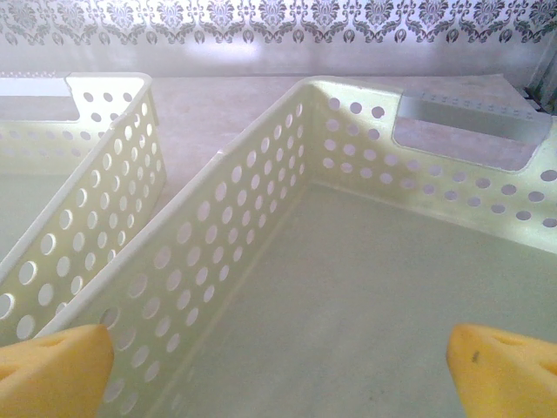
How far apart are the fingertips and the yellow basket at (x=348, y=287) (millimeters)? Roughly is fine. Around 118 mm
